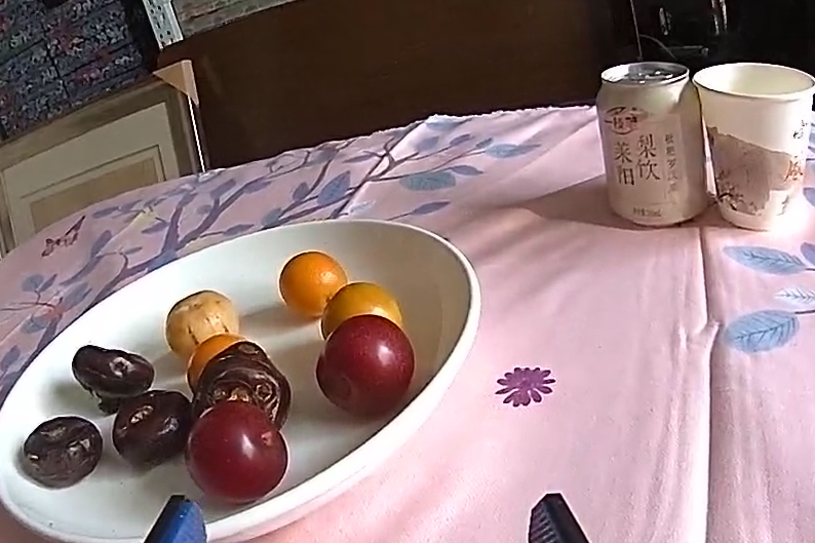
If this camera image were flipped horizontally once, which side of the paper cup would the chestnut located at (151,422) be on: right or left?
right

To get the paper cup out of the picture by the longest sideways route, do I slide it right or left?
left

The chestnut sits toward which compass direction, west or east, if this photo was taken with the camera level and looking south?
east

